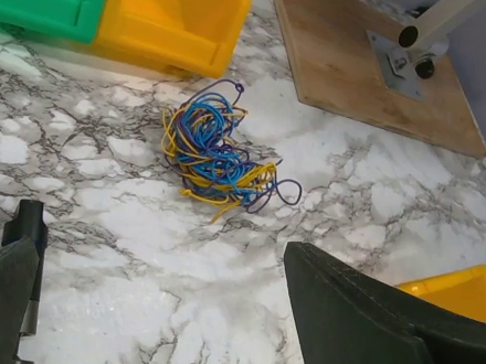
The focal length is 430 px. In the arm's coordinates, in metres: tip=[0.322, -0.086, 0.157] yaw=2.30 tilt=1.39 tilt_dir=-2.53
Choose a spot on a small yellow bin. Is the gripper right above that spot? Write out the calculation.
Small yellow bin: pixel (466, 292)
Spot straight below the gripper: (43, 323)
Offset right in the image ≈ 0.368 m
Offset up in the image ≈ 0.053 m
Image right, in the arm's axes = (cos(yaw), sin(yaw)) = (cos(2.30), sin(2.30)) = (-0.666, 0.746)
Image up, in the arm's axes = (-sin(yaw), cos(yaw)) = (-0.746, -0.666)
Move = offset right * image right + offset up * image up = 0.368 * (-0.666, 0.746) + 0.053 * (-0.746, -0.666) = (-0.285, 0.239) m
New position = tip + move = (0.322, -0.086) + (-0.285, 0.239) = (0.037, 0.153) m
Length of the move = sqrt((-0.285)^2 + 0.239^2) = 0.372 m
Lined up (within 0.02 m)? 0.372 >= 0.02, so no
